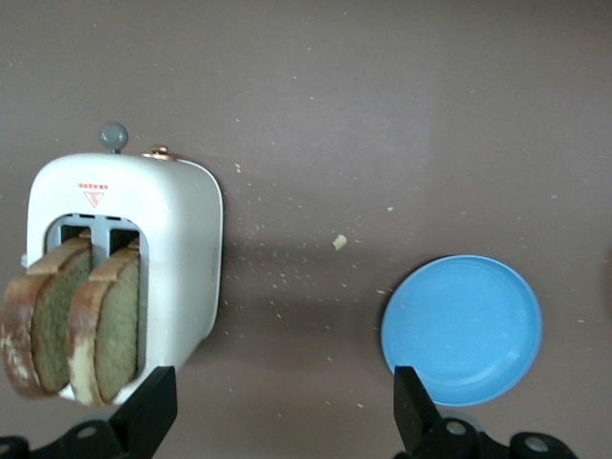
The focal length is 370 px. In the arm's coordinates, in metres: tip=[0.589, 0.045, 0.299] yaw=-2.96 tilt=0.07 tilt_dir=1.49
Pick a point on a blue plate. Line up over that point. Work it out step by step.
Blue plate: pixel (462, 320)
Where the gripper would land: (306, 244)
Offset right in the picture: about 0.200 m
Offset up in the picture: about -0.103 m
Picture right, in the arm's axes = (cos(yaw), sin(yaw)) = (cos(-2.96), sin(-2.96)) = (-0.984, -0.181)
Picture up, in the arm's axes = (-sin(yaw), cos(yaw)) = (0.181, -0.984)
Move = offset right * picture right + offset up * picture up = 0.200 * (-0.984, -0.181) + (-0.103) * (0.181, -0.984) = (-0.215, 0.065) m
Target = tip + move = (0.589, 0.045) + (-0.215, 0.065) = (0.374, 0.110) m
Distance to move = sqrt((-0.215)^2 + 0.065^2) = 0.225 m
Already lined up (within 0.02 m)? 0.225 >= 0.02, so no
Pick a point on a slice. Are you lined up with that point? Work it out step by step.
Slice: pixel (102, 319)
Where the gripper would land: (306, 244)
Offset right in the picture: about -0.134 m
Offset up in the picture: about -0.009 m
Picture right, in the arm's axes = (cos(yaw), sin(yaw)) = (cos(-2.96), sin(-2.96)) = (-0.984, -0.181)
Picture up, in the arm's axes = (-sin(yaw), cos(yaw)) = (0.181, -0.984)
Move = offset right * picture right + offset up * picture up = -0.134 * (-0.984, -0.181) + (-0.009) * (0.181, -0.984) = (0.130, 0.033) m
Target = tip + move = (0.589, 0.045) + (0.130, 0.033) = (0.719, 0.078) m
Distance to move = sqrt(0.130^2 + 0.033^2) = 0.134 m
Lined up (within 0.02 m)? 0.134 >= 0.02, so no
